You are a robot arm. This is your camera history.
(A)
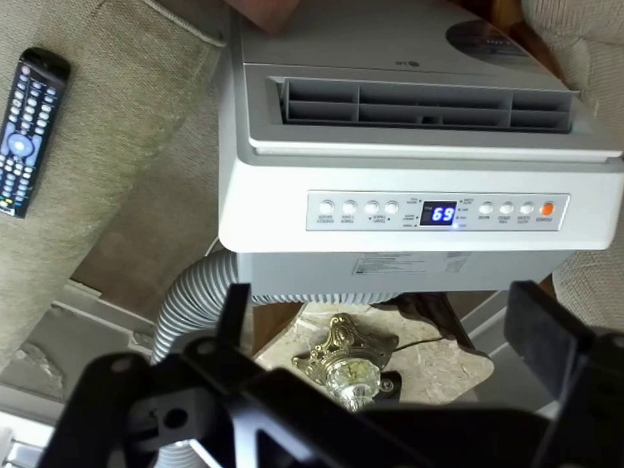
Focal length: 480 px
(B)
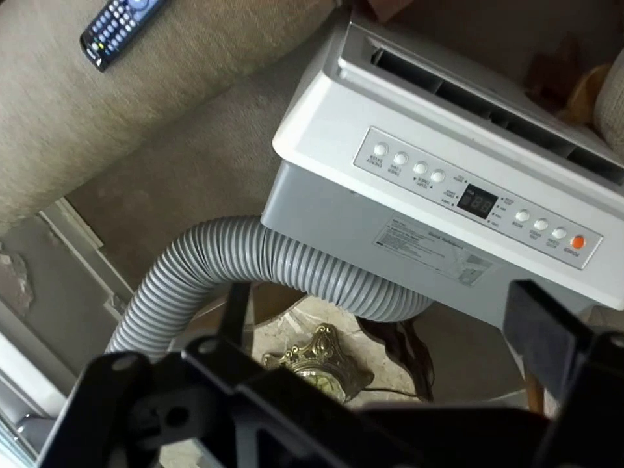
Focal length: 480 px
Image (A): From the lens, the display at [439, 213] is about 21.8 inches away.
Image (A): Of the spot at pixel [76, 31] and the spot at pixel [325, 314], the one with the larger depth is the spot at pixel [325, 314].
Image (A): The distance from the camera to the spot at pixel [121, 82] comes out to 21.0 inches.
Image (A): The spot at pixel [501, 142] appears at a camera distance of 21.4 inches.
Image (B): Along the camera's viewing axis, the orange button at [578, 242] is 22.8 inches out.
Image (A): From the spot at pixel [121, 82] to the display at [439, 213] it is 15.4 inches.
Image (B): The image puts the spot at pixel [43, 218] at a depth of 59.4 inches.
